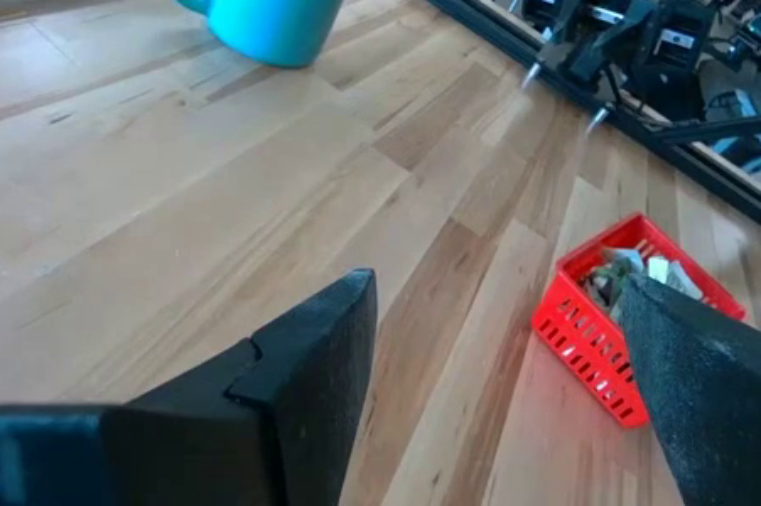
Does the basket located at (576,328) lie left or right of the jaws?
right
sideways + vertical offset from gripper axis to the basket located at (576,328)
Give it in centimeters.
right 6.3 centimeters / down 13.2 centimeters
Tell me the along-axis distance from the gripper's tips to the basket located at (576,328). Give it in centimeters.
19.9 centimeters
